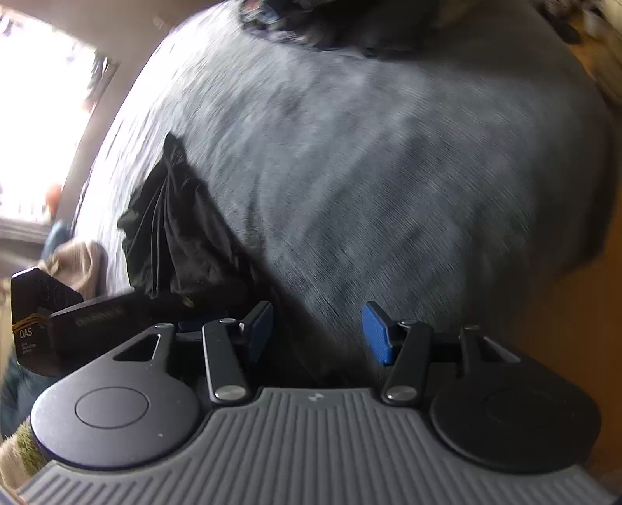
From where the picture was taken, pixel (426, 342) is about 3.1 in away.
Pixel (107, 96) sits 56.3 in from the camera.
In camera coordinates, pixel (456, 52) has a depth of 6.6 in.
